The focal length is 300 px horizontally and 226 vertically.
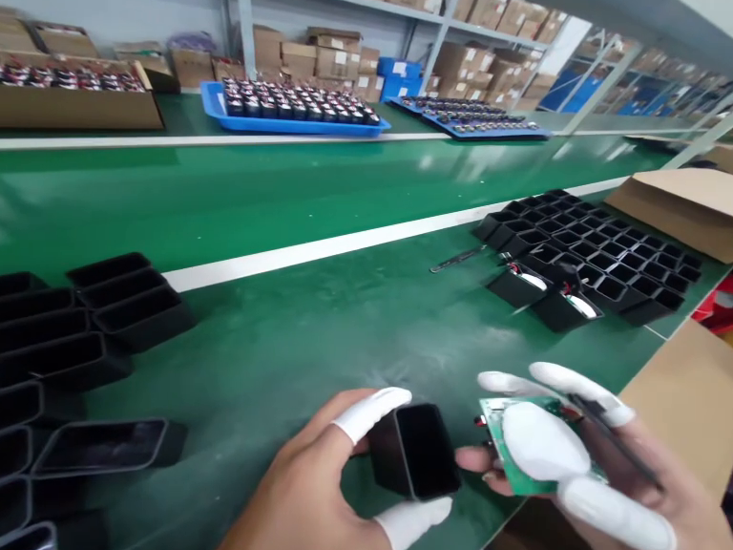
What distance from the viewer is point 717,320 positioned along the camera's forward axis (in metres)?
1.553

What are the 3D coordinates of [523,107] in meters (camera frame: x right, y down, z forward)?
(2.268, -3.215, 4.026)

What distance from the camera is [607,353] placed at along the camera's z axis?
0.368 meters

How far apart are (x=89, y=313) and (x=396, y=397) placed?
24.1 centimetres

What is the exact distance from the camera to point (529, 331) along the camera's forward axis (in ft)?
1.217

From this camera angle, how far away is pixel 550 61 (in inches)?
140.18

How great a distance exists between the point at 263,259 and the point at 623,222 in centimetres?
64.8

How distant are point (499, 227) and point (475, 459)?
399mm

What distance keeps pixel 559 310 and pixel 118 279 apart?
0.482 metres

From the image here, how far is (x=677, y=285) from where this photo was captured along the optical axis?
1.369 feet

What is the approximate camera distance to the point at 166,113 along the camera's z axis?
0.645 m

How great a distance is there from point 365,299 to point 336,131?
0.613 meters

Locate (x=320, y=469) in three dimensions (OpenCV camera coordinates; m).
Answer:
(-0.022, 0.124, 0.154)

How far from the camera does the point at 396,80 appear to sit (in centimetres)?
280.9

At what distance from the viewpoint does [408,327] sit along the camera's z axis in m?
0.340

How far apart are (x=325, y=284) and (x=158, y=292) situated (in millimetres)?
161

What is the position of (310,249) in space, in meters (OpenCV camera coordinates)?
(-0.075, -0.046, 0.403)

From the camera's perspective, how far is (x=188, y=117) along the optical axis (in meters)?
0.652
